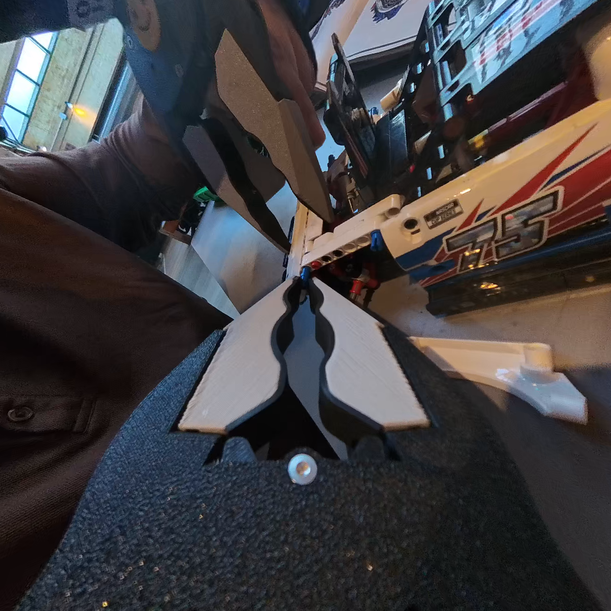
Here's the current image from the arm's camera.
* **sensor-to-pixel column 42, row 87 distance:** 420.7 centimeters
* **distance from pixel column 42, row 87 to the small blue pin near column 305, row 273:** 691.5 centimeters
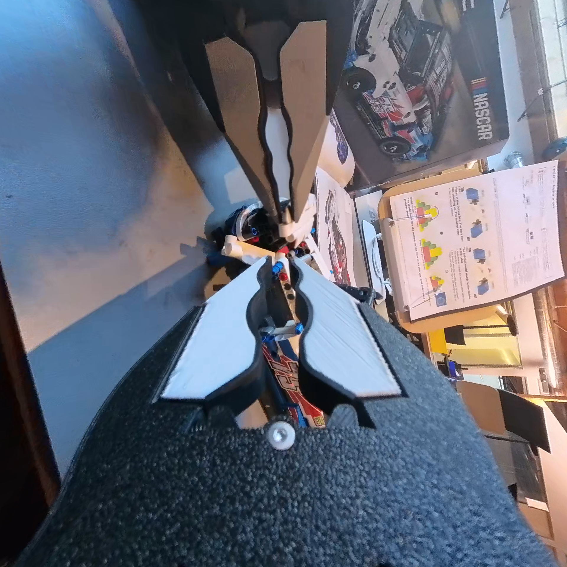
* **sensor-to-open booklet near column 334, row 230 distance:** 39.6 centimeters
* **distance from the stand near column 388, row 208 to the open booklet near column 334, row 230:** 20.8 centimeters
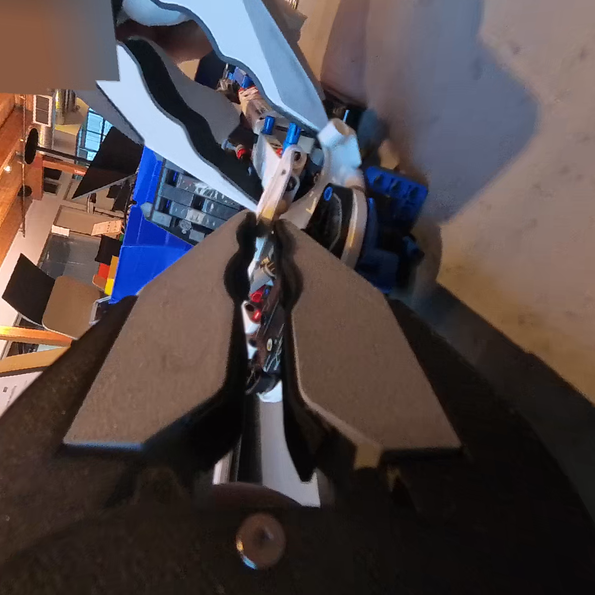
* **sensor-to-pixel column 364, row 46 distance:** 21.3 centimeters
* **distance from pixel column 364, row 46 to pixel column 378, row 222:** 13.3 centimeters
